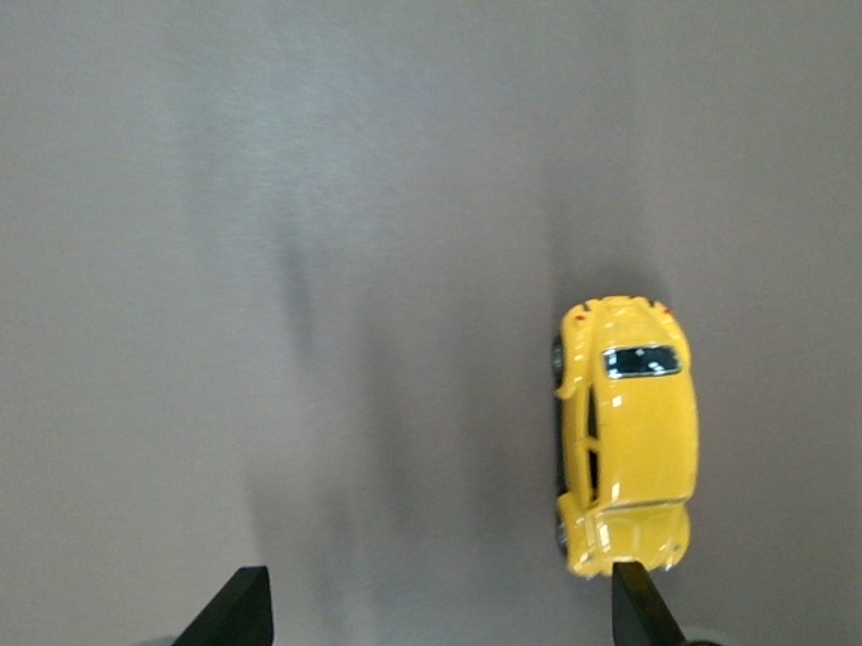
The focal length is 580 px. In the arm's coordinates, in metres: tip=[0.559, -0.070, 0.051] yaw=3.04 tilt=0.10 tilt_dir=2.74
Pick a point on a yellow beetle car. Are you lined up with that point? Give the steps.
Yellow beetle car: at (626, 414)
Spot straight below the gripper: (438, 493)
Offset right in the image ≈ 0.062 m
Offset up in the image ≈ 0.037 m
Image right, in the arm's axes = (cos(yaw), sin(yaw)) = (cos(3.04), sin(3.04)) = (-0.995, 0.101)
Image up, in the arm's axes = (-sin(yaw), cos(yaw)) = (-0.101, -0.995)
Move = offset right * image right + offset up * image up = 0.062 * (-0.995, 0.101) + 0.037 * (-0.101, -0.995) = (-0.065, -0.031) m
New position = tip + move = (0.559, -0.070) + (-0.065, -0.031) = (0.494, -0.101) m
Length of the move = sqrt((-0.065)^2 + (-0.031)^2) = 0.072 m
Lined up (within 0.02 m)? 0.072 >= 0.02, so no
